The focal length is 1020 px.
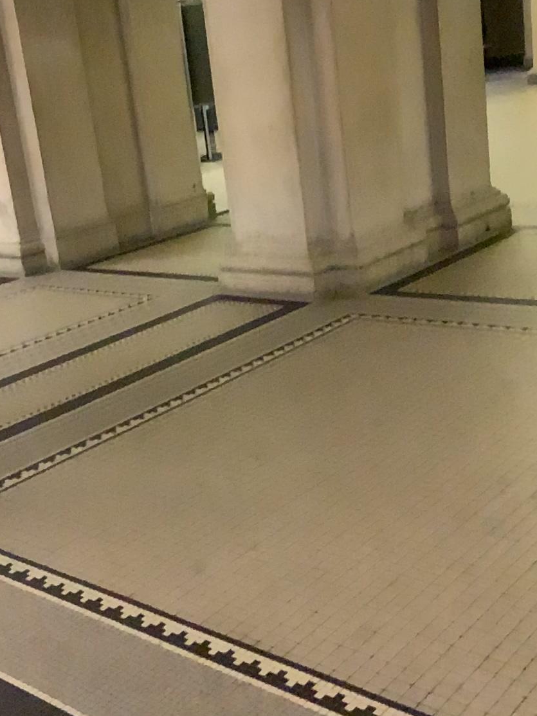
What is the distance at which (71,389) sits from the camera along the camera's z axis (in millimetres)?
4529

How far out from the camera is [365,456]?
3.51 m

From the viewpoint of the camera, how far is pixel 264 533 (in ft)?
10.0

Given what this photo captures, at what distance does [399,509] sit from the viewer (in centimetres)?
311

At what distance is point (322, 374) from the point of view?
4362mm

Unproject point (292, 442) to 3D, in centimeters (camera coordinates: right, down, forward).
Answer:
(9, 30, 371)

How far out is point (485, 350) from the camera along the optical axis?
14.6 ft

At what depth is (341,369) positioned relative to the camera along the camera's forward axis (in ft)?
14.4

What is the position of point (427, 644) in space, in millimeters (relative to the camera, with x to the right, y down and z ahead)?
(366, 660, 2428)

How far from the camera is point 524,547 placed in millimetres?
2807

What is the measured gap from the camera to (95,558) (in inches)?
119
